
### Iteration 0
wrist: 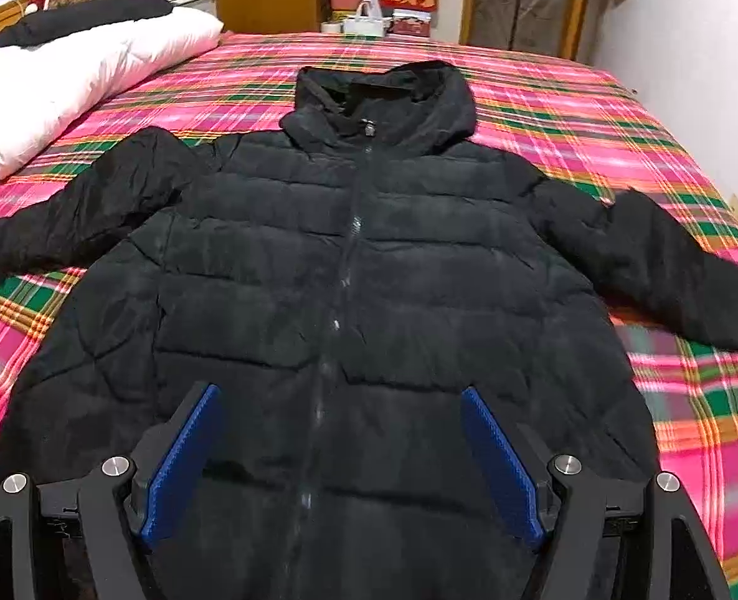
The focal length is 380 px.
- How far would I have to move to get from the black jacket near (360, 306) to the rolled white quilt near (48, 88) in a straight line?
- The black jacket near (360, 306) and the rolled white quilt near (48, 88) are 84.8 cm apart.
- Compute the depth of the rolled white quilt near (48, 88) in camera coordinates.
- Along the camera's viewing axis, the rolled white quilt near (48, 88) is 51.2 cm out.
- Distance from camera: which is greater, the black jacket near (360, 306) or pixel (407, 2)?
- Between the black jacket near (360, 306) and pixel (407, 2), the greater distance from the camera belongs to pixel (407, 2).
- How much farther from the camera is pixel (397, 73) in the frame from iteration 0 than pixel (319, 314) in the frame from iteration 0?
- The camera's distance to pixel (397, 73) in the frame from iteration 0 is greater than its distance to pixel (319, 314) in the frame from iteration 0 by 27.0 cm.

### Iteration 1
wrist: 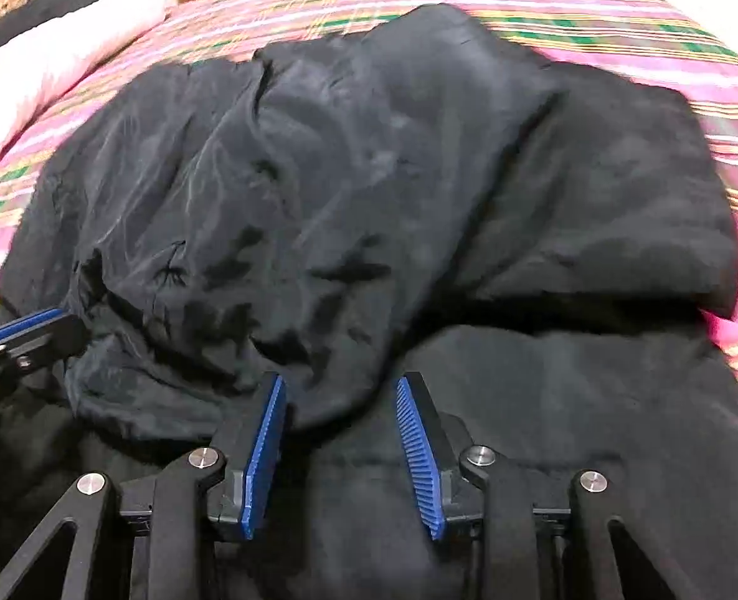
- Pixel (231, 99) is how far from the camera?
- Seen from the camera, pixel (231, 99) lies at a depth of 17.7 cm.
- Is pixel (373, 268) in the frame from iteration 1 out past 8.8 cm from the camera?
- yes
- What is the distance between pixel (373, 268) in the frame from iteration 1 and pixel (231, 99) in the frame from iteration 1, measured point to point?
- distance from pixel (373, 268) in the frame from iteration 1 to pixel (231, 99) in the frame from iteration 1 is roughly 13.0 cm
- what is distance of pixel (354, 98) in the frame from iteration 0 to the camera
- Along the camera's viewing axis, pixel (354, 98) in the frame from iteration 0 is 48.1 cm out.
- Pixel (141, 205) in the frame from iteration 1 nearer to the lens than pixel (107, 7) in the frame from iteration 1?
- yes
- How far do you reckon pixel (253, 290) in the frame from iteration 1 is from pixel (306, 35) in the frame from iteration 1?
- A string stretched from pixel (253, 290) in the frame from iteration 1 to pixel (306, 35) in the frame from iteration 1 would measure 47.3 cm.
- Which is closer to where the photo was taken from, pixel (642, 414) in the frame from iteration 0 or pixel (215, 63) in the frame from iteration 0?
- In the depth comparison of pixel (642, 414) in the frame from iteration 0 and pixel (215, 63) in the frame from iteration 0, the closer one is pixel (642, 414) in the frame from iteration 0.
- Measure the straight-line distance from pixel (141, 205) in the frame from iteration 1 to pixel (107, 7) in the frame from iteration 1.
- Between pixel (141, 205) in the frame from iteration 1 and pixel (107, 7) in the frame from iteration 1, the distance is 100.6 cm.
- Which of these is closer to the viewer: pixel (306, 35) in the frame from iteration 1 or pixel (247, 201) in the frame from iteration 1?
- Between pixel (247, 201) in the frame from iteration 1 and pixel (306, 35) in the frame from iteration 1, the nearer to the camera turns out to be pixel (247, 201) in the frame from iteration 1.
